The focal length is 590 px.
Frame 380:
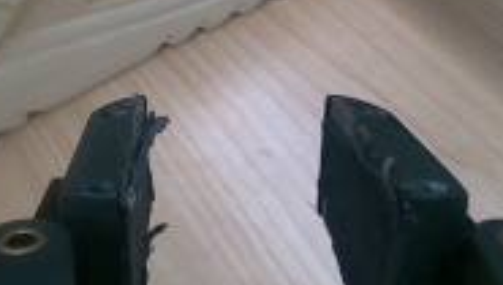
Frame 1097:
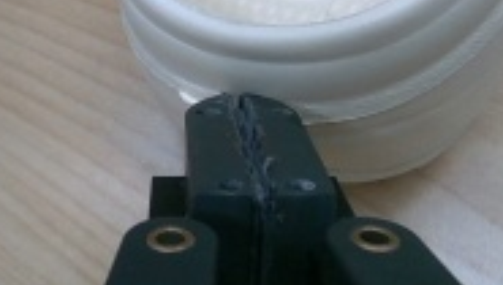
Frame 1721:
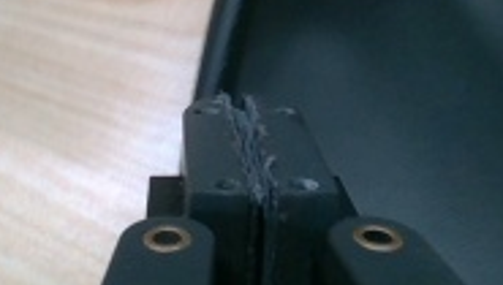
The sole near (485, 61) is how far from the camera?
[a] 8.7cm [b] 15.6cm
[b]
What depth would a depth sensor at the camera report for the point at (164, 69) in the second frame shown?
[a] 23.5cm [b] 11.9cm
[b]
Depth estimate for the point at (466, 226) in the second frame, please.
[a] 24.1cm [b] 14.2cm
[b]
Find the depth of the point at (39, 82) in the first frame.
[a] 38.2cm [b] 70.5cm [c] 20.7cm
[c]
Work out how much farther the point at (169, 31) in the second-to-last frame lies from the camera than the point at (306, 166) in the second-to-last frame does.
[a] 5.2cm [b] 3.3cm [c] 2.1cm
[c]
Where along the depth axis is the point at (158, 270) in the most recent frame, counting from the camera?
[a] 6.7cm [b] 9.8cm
[a]
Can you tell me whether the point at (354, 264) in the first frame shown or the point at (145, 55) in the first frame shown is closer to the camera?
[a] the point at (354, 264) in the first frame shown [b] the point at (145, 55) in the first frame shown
[a]
